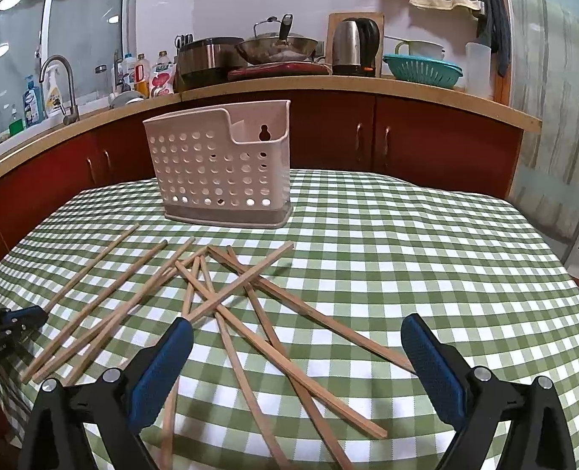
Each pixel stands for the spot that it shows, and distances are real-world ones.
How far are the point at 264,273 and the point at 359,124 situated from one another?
508mm

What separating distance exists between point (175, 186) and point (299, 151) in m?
0.48

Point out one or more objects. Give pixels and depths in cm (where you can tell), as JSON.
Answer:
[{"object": "wok", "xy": [277, 48], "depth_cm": 75.3}, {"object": "curtain", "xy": [569, 111]}, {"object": "sink tap", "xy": [72, 95]}, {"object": "teal colander", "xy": [421, 71], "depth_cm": 64.3}, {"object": "red-fronted kitchen counter", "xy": [336, 132], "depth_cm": 63.5}, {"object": "holder", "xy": [222, 171], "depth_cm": 28.3}]

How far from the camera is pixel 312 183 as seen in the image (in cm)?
42.6

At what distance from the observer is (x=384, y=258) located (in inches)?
10.07

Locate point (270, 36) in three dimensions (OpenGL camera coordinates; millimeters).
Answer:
(-69, 699, -716)

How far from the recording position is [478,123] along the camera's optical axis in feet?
1.41

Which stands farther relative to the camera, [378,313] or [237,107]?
[237,107]

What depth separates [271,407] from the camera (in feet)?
0.45

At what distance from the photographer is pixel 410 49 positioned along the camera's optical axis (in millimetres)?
679

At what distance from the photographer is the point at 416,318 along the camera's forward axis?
0.10 metres

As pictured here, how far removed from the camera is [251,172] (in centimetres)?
27.8

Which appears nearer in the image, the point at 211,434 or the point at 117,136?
the point at 211,434

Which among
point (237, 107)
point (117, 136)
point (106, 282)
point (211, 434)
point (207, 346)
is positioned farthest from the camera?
point (117, 136)

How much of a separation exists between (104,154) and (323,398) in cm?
87.8

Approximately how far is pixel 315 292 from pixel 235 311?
7.1cm

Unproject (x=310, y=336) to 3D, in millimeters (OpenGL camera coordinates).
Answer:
(15, -75, -182)

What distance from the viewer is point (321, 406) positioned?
135mm
